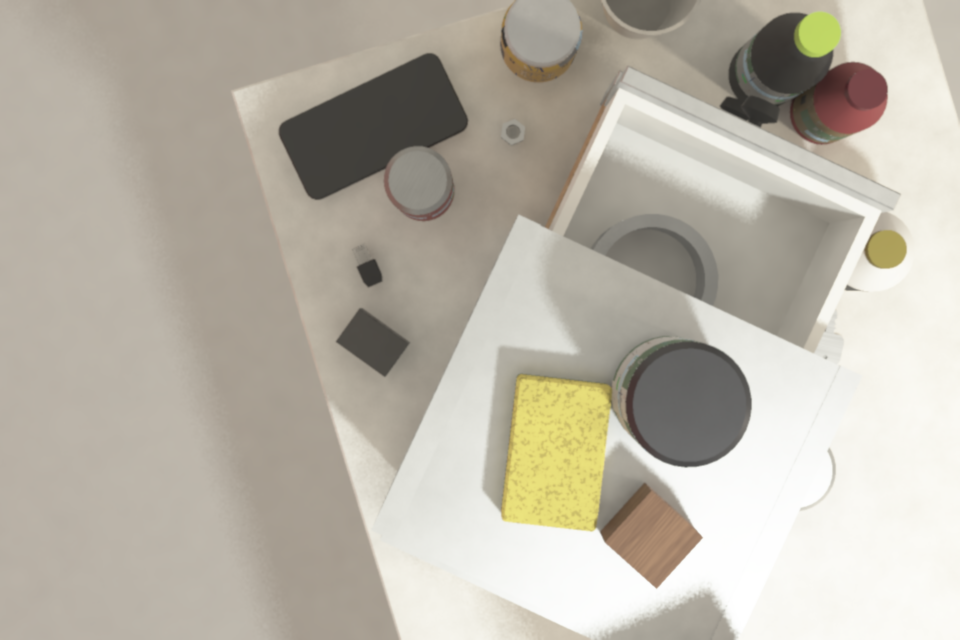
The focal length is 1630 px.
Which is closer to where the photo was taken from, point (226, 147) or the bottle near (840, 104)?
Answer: the bottle near (840, 104)
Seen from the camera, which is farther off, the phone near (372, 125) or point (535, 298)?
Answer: the phone near (372, 125)
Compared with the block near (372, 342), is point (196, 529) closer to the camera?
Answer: no
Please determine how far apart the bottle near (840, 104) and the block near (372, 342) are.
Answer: 1.4 feet
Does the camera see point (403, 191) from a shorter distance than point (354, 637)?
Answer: yes
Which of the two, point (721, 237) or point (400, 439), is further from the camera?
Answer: point (400, 439)
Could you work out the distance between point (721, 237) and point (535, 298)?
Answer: 0.7 feet
